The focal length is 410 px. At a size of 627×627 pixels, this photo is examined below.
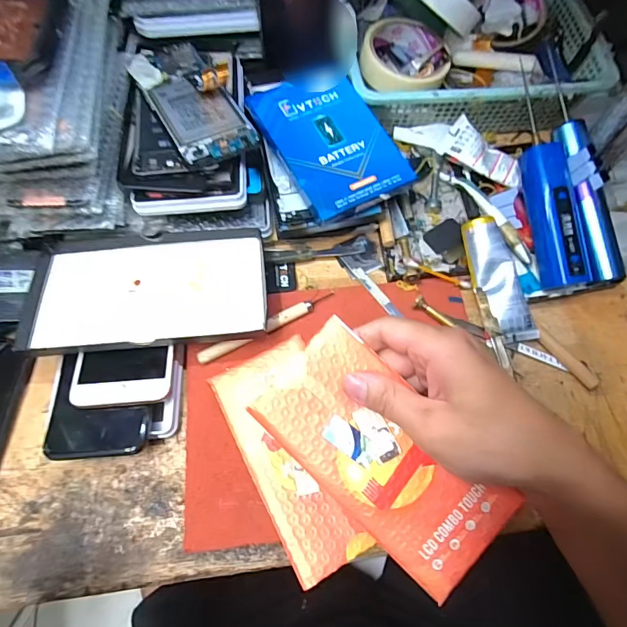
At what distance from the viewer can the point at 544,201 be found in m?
0.368

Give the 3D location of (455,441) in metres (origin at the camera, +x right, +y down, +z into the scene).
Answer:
(0.076, 0.068, 0.216)

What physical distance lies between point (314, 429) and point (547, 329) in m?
0.244

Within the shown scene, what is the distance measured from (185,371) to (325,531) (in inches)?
6.74

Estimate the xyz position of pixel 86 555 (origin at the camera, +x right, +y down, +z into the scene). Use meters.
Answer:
(-0.167, 0.177, 0.299)

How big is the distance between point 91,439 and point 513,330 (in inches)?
14.00

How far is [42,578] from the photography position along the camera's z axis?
291 mm

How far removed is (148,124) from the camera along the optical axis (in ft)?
1.187

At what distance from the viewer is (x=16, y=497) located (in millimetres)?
314

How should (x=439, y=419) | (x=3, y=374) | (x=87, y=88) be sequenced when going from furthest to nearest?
(x=3, y=374) → (x=87, y=88) → (x=439, y=419)

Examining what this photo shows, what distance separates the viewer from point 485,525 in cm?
25.6

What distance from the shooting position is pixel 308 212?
0.368m

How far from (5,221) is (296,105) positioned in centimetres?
27.4

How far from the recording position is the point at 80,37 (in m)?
0.322

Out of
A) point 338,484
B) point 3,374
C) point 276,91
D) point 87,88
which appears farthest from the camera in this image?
point 276,91

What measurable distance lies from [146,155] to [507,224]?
0.335 m

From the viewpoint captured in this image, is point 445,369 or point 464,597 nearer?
point 445,369

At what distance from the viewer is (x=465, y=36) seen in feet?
1.410

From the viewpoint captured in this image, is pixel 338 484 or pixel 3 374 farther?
pixel 3 374

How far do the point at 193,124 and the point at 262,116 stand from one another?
0.203ft

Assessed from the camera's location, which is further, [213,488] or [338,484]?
[213,488]

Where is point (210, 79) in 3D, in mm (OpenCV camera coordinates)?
(-85, -194, 337)

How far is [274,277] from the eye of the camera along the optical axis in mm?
387
